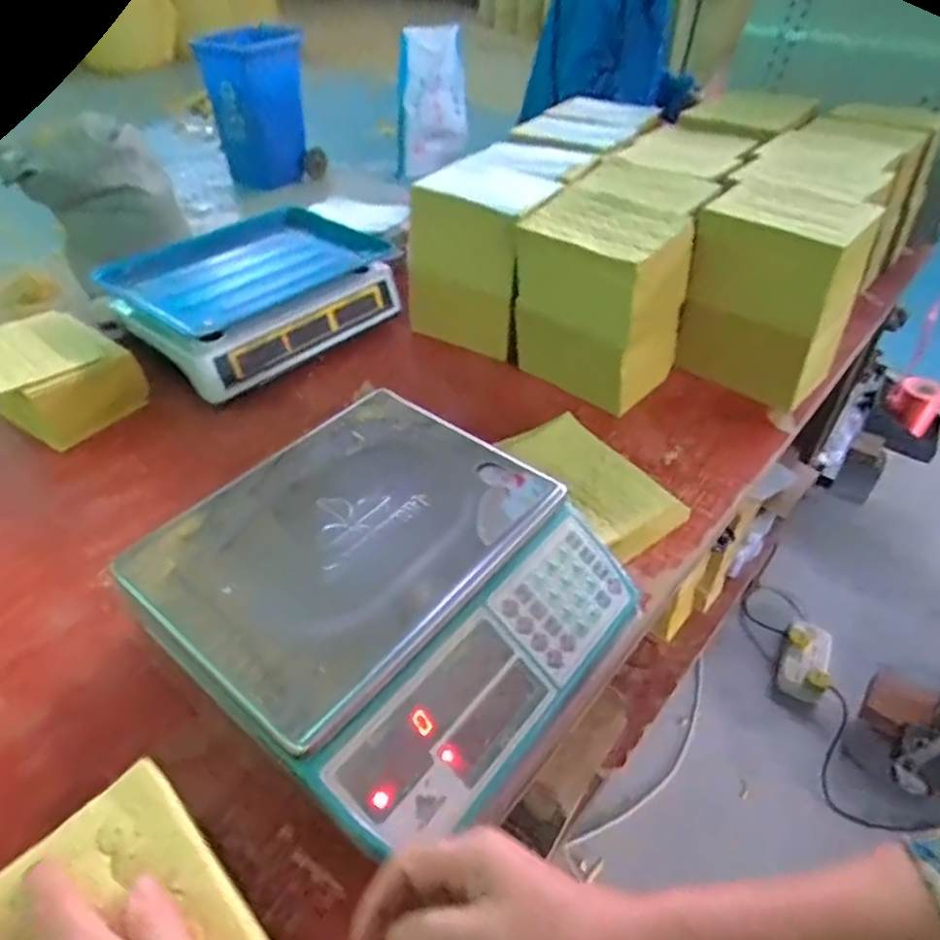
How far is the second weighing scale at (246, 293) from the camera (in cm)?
87.0
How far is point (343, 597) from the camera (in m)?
0.476
